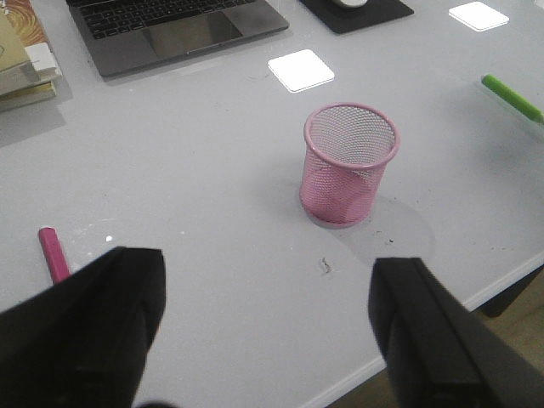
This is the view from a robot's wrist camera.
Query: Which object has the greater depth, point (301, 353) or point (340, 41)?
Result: Point (340, 41)
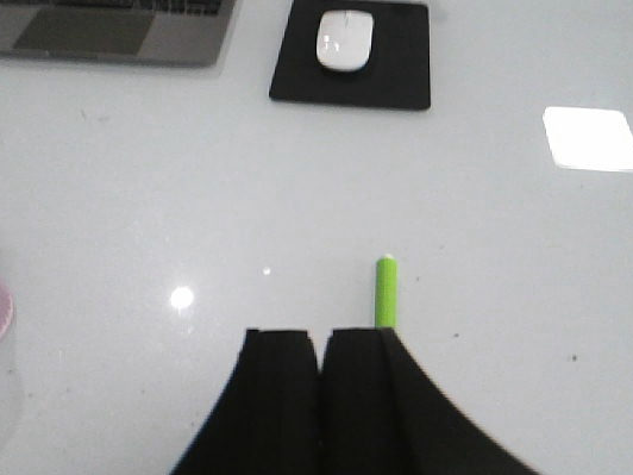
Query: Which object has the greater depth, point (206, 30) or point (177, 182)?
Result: Point (206, 30)
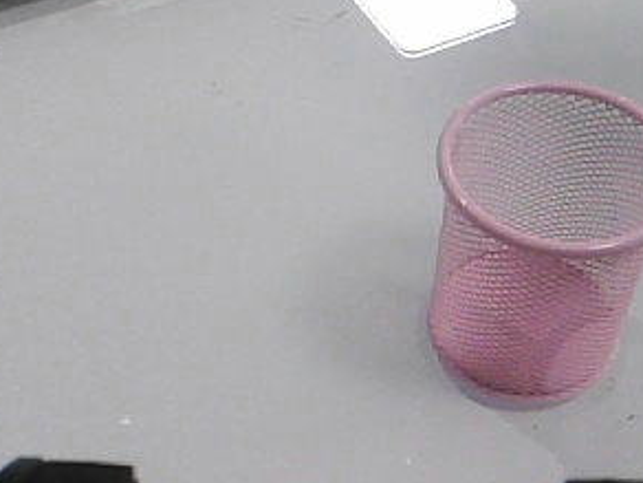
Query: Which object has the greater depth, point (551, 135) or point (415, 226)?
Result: Point (415, 226)
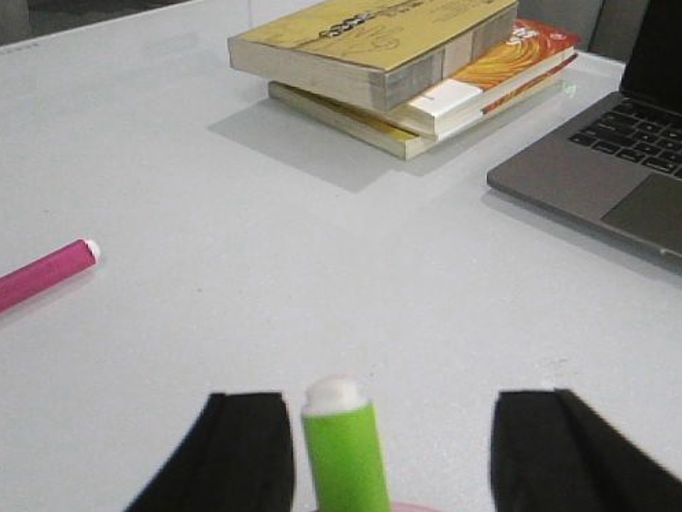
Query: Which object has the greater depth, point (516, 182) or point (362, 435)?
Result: Point (516, 182)
